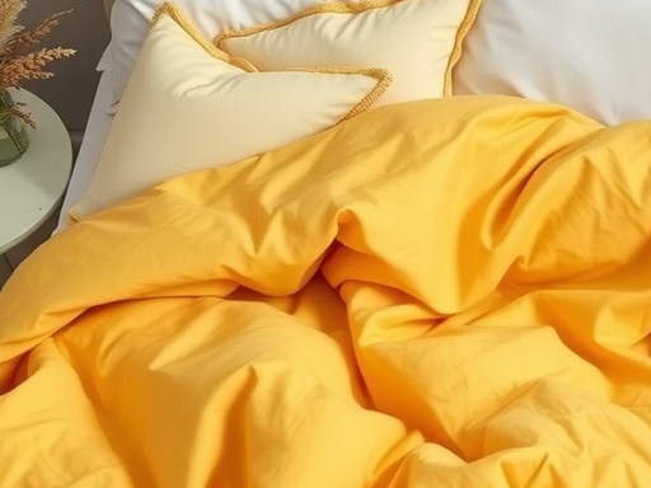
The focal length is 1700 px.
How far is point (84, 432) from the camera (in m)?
2.452
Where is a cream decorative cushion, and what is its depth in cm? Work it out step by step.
Pixel: (210, 111)
Endpoints: (108, 136), (387, 71)
Size in the image = √((387 − 108)² + (136 − 71)²) = 286 px
True size ≈ 46.2 cm
Depth = focal length × true size / size in the image = 1700 × 46.2 / 286 = 274.6 cm
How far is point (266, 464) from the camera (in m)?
2.304
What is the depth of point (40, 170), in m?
3.091
